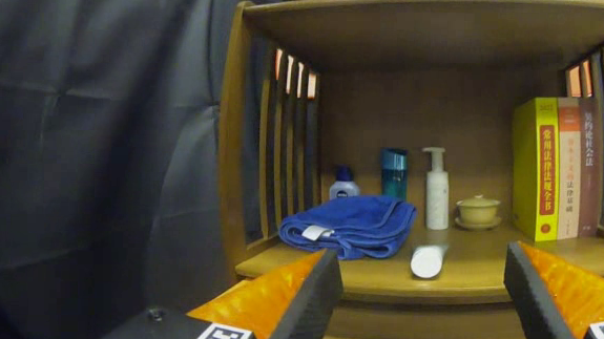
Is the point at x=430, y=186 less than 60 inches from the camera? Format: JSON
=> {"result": true}
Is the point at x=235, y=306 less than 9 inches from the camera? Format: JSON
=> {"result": true}
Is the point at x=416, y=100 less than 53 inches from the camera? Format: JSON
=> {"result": true}
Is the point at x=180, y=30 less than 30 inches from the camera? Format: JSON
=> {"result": false}
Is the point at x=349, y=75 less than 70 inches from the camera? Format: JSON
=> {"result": true}
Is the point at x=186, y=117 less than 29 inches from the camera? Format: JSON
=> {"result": false}
